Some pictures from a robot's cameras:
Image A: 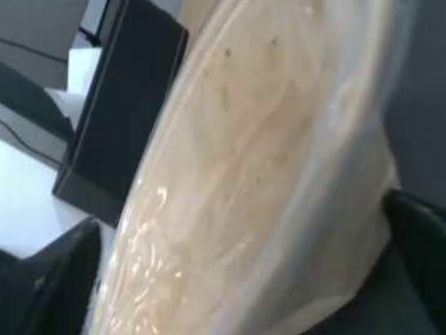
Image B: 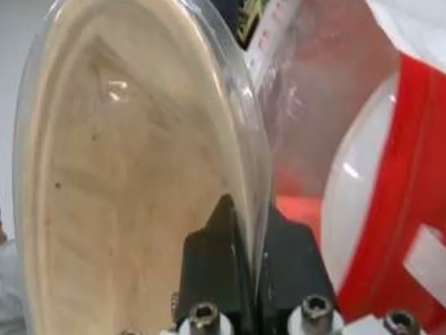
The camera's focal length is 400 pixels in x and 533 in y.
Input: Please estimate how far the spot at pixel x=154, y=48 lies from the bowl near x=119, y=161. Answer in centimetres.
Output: 6
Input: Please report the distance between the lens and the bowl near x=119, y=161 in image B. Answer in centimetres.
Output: 19
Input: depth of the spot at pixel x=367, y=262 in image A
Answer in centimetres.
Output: 15
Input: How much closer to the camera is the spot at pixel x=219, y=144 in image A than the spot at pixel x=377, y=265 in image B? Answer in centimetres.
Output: 5
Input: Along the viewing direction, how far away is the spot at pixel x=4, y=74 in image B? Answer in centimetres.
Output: 383
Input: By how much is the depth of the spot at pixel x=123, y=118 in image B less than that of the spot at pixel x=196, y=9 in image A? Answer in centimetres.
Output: 38
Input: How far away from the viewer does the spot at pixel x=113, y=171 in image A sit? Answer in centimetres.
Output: 44
